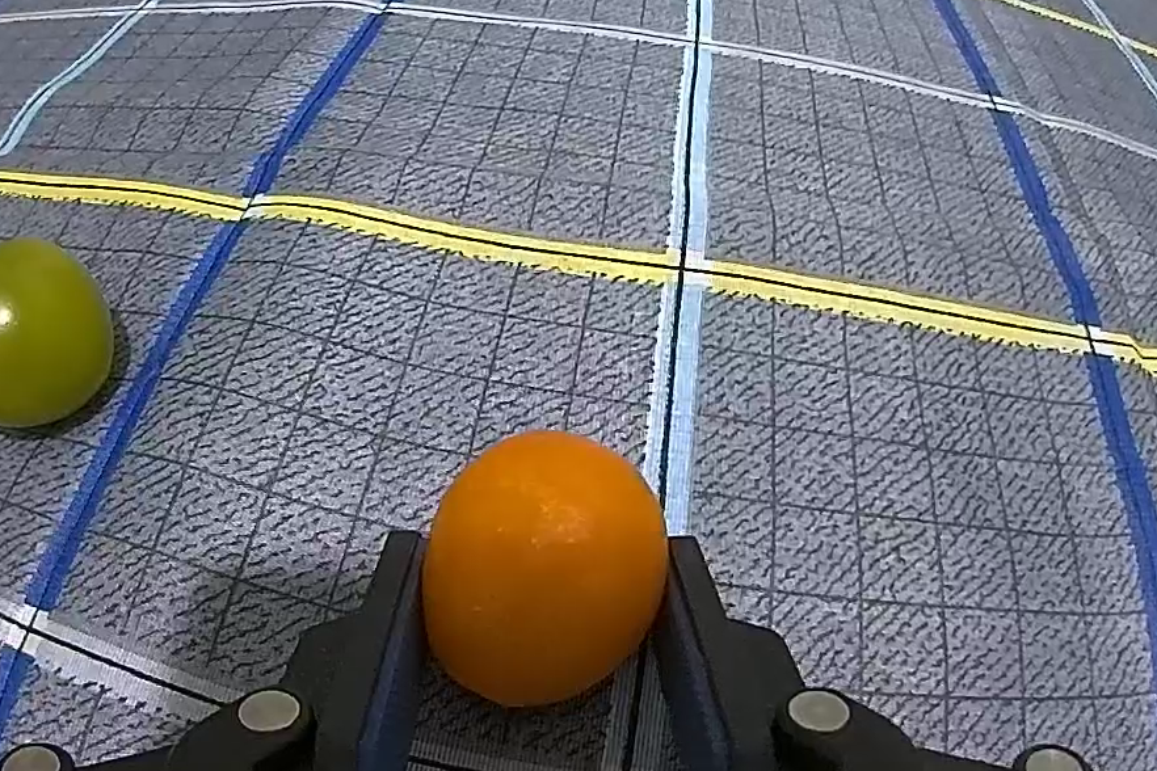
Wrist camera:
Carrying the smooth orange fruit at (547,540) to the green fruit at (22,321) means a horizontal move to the left in the frame.
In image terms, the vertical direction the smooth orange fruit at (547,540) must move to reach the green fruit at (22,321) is up.
